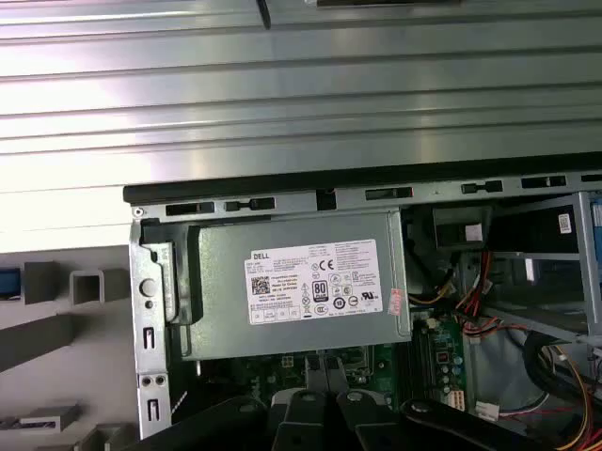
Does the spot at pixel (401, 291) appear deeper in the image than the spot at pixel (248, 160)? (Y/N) N
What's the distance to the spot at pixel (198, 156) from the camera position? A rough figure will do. The camera is 0.38 m from the spot at pixel (198, 156).
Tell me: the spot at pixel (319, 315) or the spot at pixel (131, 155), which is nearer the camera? The spot at pixel (319, 315) sits closer.
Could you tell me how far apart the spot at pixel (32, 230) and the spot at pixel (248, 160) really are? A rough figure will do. I'd say 0.23 m.
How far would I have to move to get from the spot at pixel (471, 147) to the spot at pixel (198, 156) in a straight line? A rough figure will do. Around 0.28 m, point to point.
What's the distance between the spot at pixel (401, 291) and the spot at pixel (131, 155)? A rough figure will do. I'd say 0.30 m.
